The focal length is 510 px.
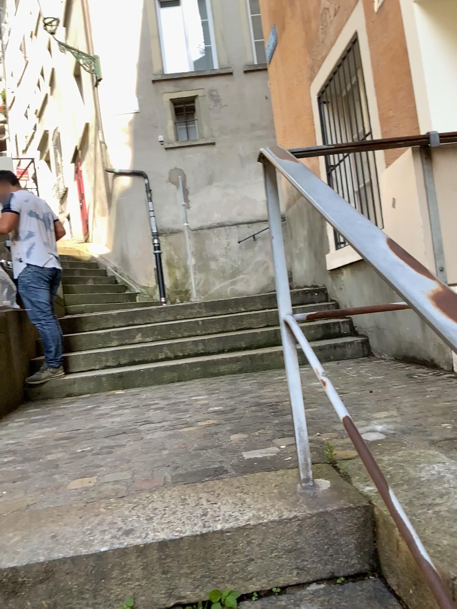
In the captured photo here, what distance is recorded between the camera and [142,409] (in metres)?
2.84

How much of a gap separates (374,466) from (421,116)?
241 centimetres

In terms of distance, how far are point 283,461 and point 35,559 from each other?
2.44ft

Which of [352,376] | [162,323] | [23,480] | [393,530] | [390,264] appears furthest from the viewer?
[162,323]

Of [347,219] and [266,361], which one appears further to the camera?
[266,361]

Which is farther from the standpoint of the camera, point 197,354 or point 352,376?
point 197,354

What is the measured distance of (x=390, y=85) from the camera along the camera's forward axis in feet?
10.2

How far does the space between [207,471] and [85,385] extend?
2.50 m

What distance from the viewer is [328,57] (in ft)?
13.8

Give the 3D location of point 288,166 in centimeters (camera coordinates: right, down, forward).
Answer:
(12, -28, 104)

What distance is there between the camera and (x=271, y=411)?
92.1 inches

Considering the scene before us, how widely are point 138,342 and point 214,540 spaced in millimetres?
3358

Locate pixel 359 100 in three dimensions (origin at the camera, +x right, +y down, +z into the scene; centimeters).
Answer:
(96, -149, 373)

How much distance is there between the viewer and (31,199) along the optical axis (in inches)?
154

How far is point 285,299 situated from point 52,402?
8.59 feet

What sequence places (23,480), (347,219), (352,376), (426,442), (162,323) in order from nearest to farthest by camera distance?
(347,219), (426,442), (23,480), (352,376), (162,323)

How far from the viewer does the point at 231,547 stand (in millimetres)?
1162

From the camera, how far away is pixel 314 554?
119 centimetres

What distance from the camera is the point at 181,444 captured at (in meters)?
1.91

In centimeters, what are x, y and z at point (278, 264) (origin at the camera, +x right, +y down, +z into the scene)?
(13, -11, 138)

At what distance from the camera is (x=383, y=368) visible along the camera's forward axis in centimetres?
316

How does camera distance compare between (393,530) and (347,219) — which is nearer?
(347,219)

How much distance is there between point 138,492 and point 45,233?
2881 millimetres
